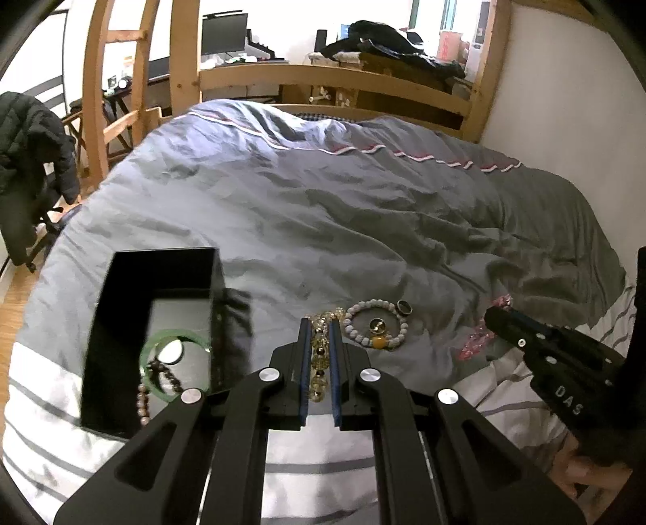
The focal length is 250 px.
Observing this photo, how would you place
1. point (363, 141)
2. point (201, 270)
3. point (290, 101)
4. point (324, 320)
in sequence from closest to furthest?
point (324, 320) → point (201, 270) → point (363, 141) → point (290, 101)

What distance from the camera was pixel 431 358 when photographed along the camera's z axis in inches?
9.21

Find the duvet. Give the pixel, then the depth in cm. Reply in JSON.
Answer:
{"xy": [323, 210], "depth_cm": 34.0}

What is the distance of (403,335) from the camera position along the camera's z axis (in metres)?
0.25

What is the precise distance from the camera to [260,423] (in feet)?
0.20

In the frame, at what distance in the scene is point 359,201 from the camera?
1.165 ft

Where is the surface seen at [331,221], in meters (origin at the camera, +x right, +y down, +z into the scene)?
(0.014, -0.061, 0.325)

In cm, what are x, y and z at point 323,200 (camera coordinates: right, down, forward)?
(0.4, -9.8, 34.9)

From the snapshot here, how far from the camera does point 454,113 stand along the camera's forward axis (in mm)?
784

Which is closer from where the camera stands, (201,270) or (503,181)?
(201,270)

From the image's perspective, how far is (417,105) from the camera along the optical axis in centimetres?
77.3

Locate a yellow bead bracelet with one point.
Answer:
(319,355)

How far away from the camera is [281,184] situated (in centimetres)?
39.2

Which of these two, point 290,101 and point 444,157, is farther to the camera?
point 290,101

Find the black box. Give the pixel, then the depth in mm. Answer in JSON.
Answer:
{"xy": [121, 323], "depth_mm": 184}

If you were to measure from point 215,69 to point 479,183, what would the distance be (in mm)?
801

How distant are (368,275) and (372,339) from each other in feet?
0.26

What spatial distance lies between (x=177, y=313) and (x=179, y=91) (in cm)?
72.0

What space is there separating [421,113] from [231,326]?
1.01 m

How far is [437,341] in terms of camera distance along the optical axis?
0.25m
